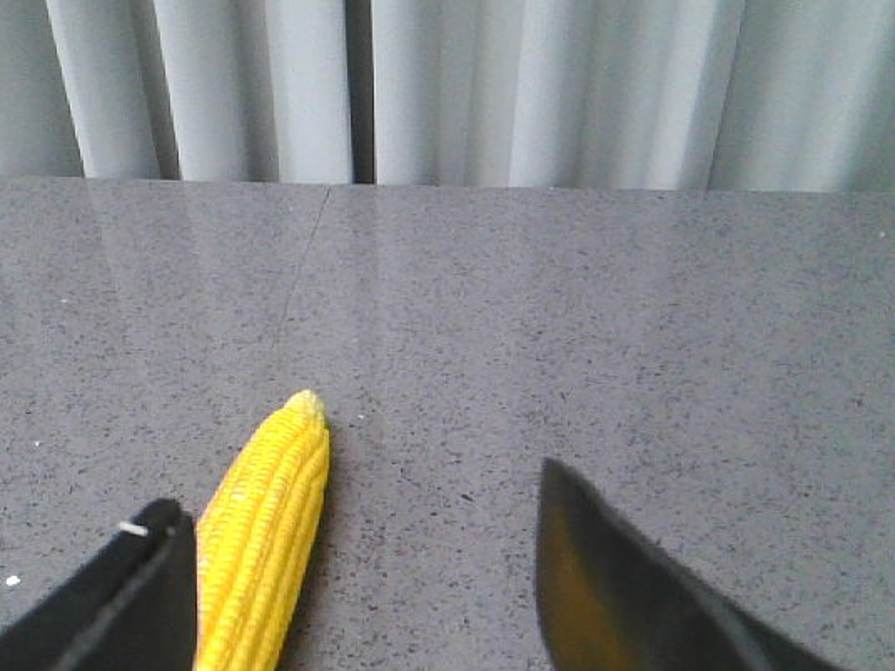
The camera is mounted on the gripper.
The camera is 29.7 cm above the table.
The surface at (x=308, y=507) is 3.0 cm above the table.
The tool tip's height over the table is 20.4 cm.
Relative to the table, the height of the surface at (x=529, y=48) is 11.1 cm.
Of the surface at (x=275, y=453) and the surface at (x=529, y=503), the surface at (x=275, y=453) is higher.
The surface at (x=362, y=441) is 0.0 cm above the table.
